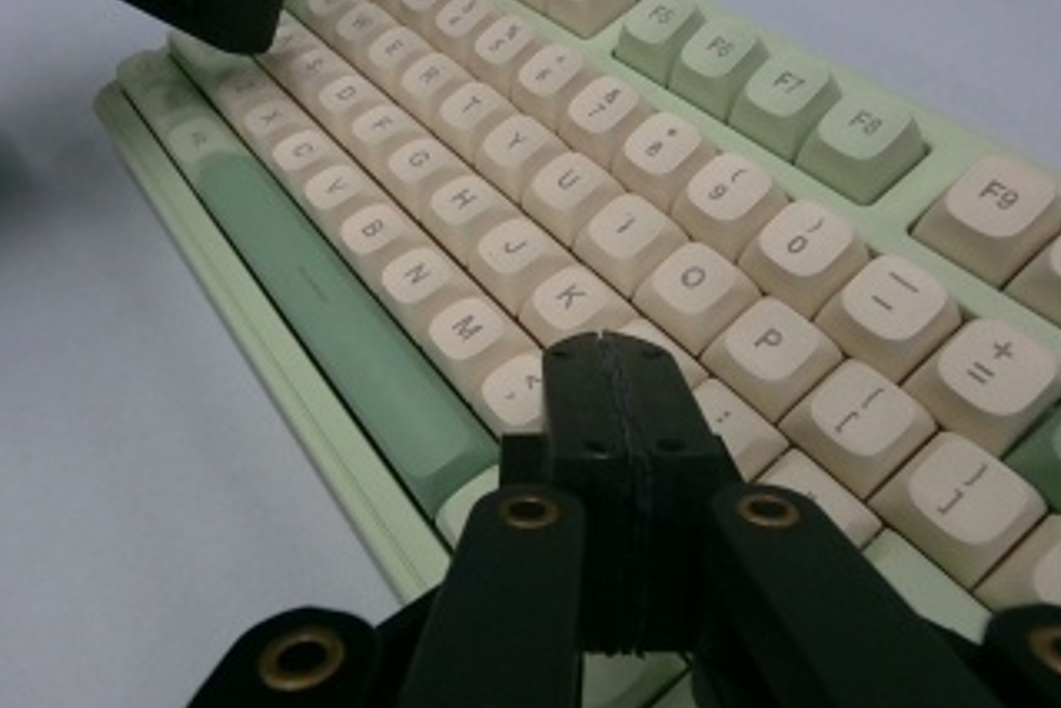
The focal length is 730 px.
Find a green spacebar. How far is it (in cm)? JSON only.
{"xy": [437, 450], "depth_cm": 13.2}
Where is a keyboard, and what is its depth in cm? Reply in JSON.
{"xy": [527, 154], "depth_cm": 16.4}
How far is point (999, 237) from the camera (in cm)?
12.2
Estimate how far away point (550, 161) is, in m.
0.163
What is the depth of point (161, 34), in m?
0.288
